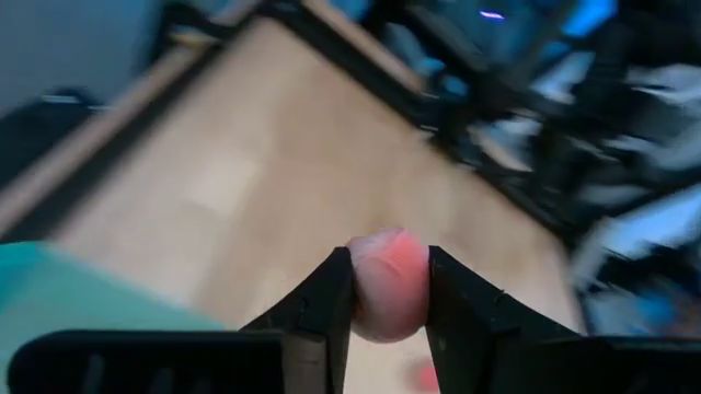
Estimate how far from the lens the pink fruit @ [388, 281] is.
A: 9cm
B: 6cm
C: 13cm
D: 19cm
A
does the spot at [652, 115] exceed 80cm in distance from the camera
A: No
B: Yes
A
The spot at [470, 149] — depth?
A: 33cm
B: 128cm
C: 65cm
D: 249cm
C
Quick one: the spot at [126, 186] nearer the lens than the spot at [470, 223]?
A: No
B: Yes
B
